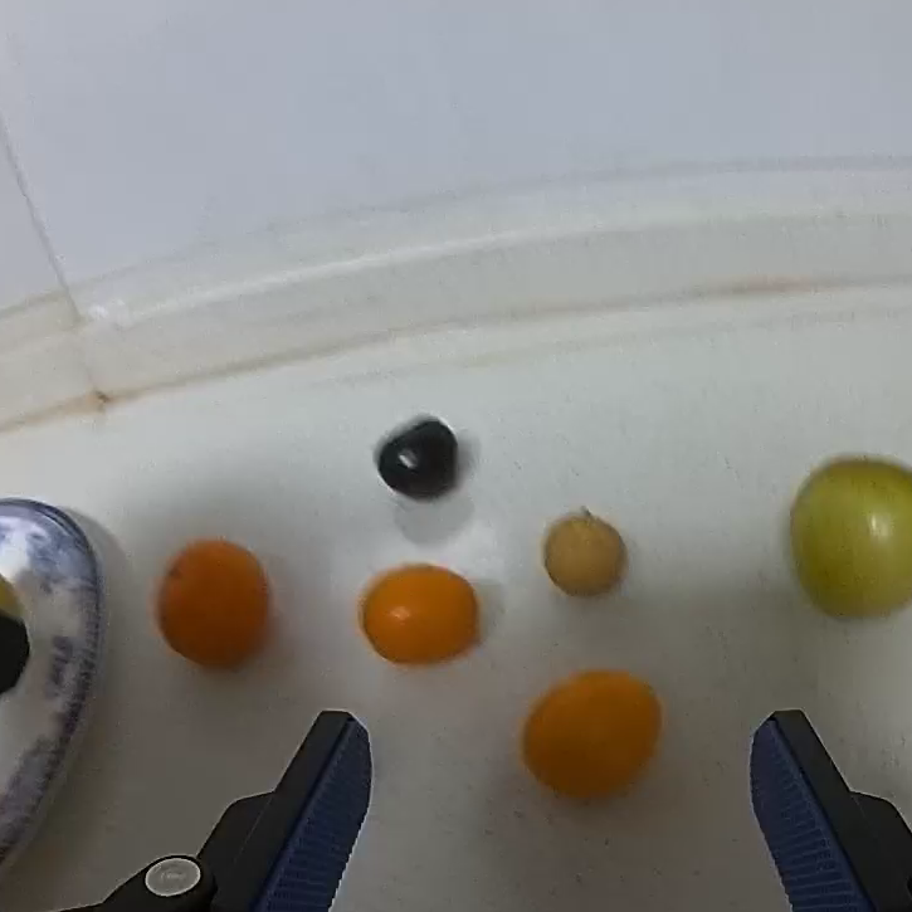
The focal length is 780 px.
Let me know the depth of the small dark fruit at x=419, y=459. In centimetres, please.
Approximately 27.0 cm
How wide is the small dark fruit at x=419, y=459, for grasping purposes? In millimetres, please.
Approximately 30 mm
